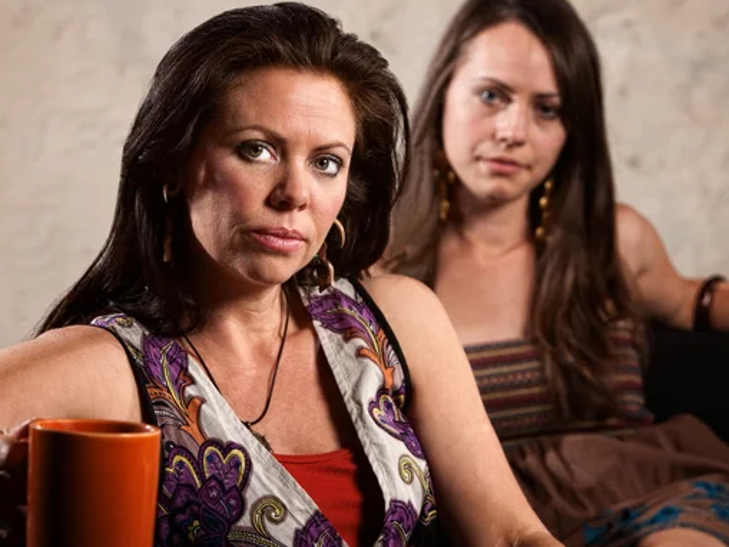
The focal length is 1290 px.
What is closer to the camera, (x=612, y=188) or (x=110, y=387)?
(x=110, y=387)

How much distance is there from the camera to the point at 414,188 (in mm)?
2801

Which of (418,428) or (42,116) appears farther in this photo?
(42,116)

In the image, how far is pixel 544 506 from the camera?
2.47 metres

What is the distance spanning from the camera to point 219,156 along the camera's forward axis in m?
1.60

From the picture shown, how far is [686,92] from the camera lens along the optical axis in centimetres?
392

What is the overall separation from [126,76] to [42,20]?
29 centimetres

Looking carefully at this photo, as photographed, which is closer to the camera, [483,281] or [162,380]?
[162,380]

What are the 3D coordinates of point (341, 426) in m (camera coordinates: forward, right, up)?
(1.70, -0.03, -0.20)

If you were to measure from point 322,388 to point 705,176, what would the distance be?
2493 millimetres

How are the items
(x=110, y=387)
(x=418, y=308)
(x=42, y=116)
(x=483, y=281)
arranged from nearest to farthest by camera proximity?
(x=110, y=387), (x=418, y=308), (x=483, y=281), (x=42, y=116)

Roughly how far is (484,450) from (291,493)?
308mm

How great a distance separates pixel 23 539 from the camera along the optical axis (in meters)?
1.13

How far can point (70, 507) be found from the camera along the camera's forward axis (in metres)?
1.00

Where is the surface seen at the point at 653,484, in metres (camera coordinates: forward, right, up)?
(2.57, 0.58, -0.42)

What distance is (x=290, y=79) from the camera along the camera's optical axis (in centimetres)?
161

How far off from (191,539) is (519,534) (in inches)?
17.0

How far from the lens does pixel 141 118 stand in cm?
165

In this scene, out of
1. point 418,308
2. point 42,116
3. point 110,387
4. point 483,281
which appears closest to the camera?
point 110,387

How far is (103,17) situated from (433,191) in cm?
144

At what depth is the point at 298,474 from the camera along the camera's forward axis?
1.63m

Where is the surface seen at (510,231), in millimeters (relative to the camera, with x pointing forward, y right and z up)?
(2830, 321, 93)

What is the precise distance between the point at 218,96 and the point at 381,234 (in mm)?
369
